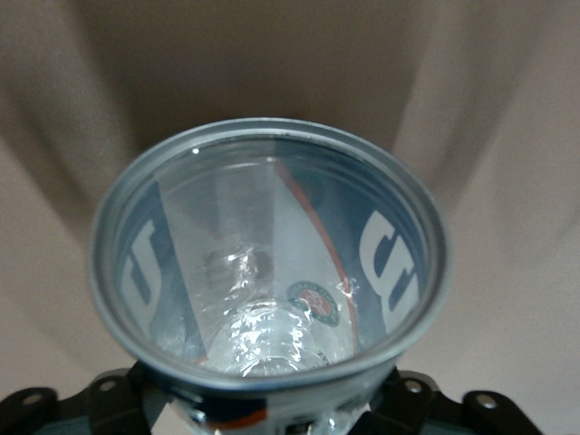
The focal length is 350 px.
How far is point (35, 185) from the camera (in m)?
0.11
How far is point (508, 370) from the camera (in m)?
0.28
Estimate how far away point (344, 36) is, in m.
0.08
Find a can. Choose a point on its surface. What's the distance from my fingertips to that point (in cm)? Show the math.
Where the fingertips would meet: at (270, 354), depth ≈ 16.4 cm
Can: at (293, 217), depth ≈ 12.4 cm
Ahead = object depth - fingertip depth = 12.4 - 16.4 = -4.0 cm
Right of the fingertips ≈ 1.0 cm
Down from the fingertips ≈ -6.4 cm
Straight-line distance = sqrt(ahead^2 + right^2 + down^2) = sqrt((-4.0)^2 + 1.0^2 + (-6.4)^2) = 7.6 cm
